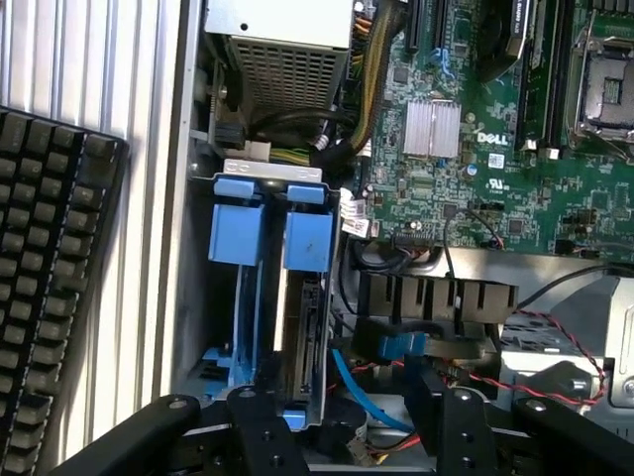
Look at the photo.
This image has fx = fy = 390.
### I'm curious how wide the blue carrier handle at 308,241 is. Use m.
0.021

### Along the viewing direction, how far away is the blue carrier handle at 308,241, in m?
0.180

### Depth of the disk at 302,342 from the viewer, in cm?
18.7

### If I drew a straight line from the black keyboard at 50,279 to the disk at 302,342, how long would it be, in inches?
9.0

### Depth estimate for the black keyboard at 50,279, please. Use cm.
29.8

